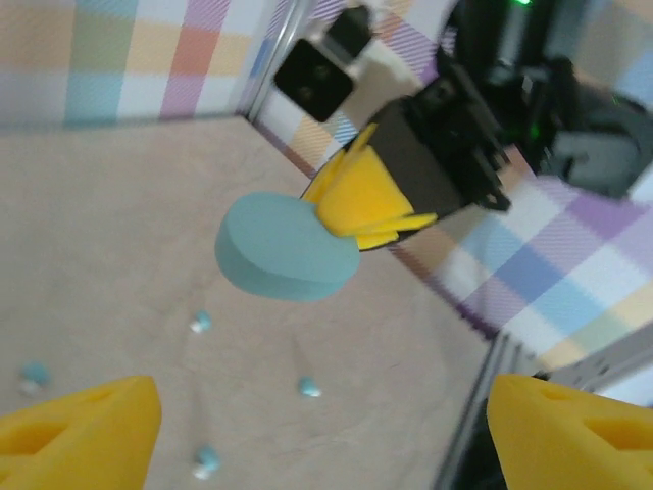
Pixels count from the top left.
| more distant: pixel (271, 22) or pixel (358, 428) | pixel (271, 22) |
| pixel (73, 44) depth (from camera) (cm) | 54.9 |
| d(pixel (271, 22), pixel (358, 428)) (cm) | 77.1 |
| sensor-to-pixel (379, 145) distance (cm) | 17.1 |
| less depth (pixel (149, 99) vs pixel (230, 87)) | pixel (149, 99) |
